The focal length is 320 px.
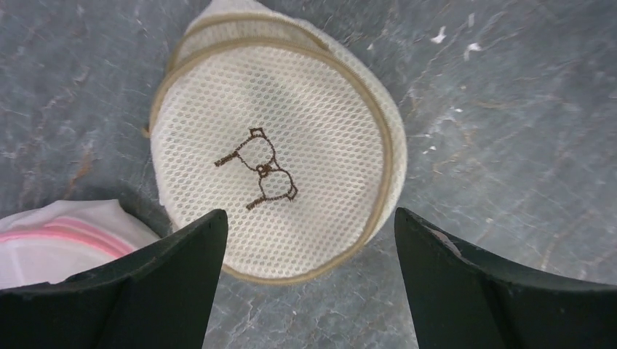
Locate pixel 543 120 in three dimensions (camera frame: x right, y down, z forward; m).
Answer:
(0.164, -0.039, 0.223)

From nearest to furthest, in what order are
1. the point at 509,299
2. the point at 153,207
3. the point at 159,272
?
the point at 509,299 < the point at 159,272 < the point at 153,207

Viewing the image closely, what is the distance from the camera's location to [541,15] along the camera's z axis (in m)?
0.206

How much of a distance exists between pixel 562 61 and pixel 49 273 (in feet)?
1.260

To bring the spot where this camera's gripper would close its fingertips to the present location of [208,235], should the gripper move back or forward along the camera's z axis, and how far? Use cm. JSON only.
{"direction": "back", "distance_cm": 3.0}

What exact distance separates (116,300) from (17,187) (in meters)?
0.261

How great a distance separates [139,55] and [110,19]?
0.091 ft

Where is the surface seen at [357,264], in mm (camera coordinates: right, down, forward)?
(36, 72, 255)

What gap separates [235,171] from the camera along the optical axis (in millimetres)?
213

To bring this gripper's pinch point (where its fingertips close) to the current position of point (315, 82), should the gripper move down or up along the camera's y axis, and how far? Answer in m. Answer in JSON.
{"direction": "up", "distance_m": 0.078}

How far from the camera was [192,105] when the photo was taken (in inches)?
7.92

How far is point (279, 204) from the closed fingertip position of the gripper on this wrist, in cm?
7.3

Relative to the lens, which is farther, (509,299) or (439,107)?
(439,107)

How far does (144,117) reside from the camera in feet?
0.754

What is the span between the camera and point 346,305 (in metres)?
0.265

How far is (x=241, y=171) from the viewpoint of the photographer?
213 millimetres

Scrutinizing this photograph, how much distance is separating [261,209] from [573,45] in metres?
0.239

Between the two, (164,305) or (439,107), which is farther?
(439,107)

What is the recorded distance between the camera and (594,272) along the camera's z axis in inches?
9.96

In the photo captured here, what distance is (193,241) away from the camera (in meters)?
0.105

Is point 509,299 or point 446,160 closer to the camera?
point 509,299

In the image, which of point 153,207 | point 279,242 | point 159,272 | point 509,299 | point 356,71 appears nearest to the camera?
point 509,299

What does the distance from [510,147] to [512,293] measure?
0.666 ft

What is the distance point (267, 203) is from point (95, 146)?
138 mm

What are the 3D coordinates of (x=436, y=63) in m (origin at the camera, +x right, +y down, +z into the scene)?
(0.085, -0.077, 0.215)

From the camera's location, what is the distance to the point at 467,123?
0.737ft

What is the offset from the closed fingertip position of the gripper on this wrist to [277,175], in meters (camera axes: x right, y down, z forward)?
(-0.022, -0.019, 0.065)
